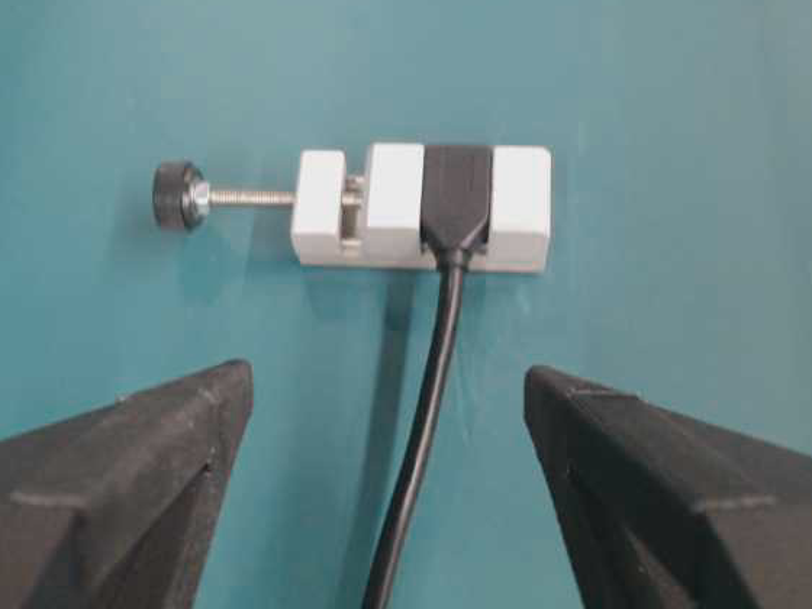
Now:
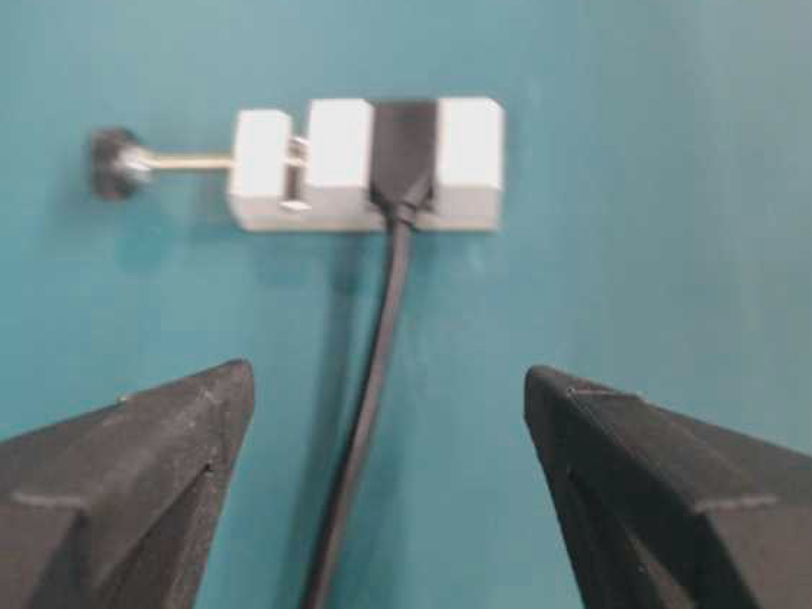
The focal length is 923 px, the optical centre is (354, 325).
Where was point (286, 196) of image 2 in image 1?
[342, 233]
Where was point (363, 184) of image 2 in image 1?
[417, 226]
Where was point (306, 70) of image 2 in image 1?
[363, 112]
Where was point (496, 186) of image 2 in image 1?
[545, 232]
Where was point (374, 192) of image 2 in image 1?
[426, 232]
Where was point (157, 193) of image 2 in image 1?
[219, 227]
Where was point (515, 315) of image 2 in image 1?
[561, 356]
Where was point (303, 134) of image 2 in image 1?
[363, 174]
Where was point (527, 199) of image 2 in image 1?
[574, 244]
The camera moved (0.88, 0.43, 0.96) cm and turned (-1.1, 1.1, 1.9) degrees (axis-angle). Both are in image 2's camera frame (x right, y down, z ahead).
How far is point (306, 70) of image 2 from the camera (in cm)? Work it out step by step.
In image 1: (363, 112)
Lens distortion: small
With the camera's turn undone = (363, 112) rotated by (1.1, -1.1, -1.9) degrees = (338, 93)
Shift in x = 338 - 306 = 32 px
Pixels from centre = 338 - 354 = -16 px
Depth = (focal length · move right - pixels from centre · move ahead) / shift = (923 · 0.88 - (-16) · 0.96) / 32 = (812.24 - (-15.36)) / 32 = 827.6 / 32 = 25.9 cm
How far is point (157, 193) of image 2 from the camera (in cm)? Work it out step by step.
In image 1: (219, 227)
Lens distortion: small
With the camera's turn undone = (219, 227) rotated by (1.1, -1.1, -1.9) degrees = (197, 214)
Shift in x = 197 - 157 = 40 px
Pixels from centre = 197 - 354 = -157 px
Depth = (focal length · move right - pixels from centre · move ahead) / shift = (923 · 0.88 - (-157) · 0.96) / 40 = (812.24 - (-150.72)) / 40 = 962.96 / 40 = 24.1 cm
